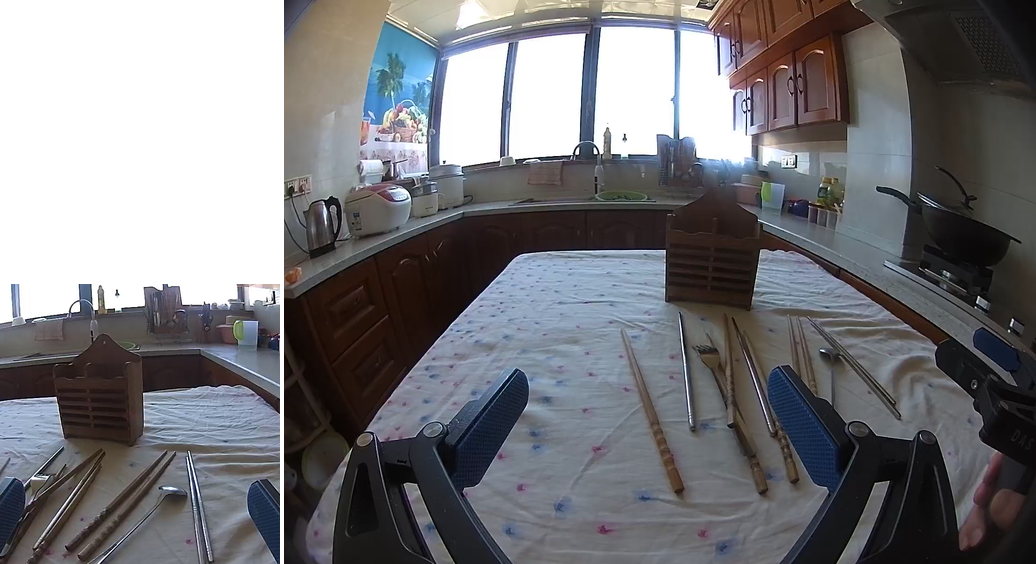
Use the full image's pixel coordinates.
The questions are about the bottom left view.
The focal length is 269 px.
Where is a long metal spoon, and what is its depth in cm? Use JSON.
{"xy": [129, 534], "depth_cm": 24.2}
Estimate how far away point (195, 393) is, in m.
0.715
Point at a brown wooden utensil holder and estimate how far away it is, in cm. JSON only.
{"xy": [99, 400], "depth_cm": 44.6}
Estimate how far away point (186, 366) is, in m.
1.493
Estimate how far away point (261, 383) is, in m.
0.653
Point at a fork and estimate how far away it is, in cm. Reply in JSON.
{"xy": [42, 478], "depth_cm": 33.9}
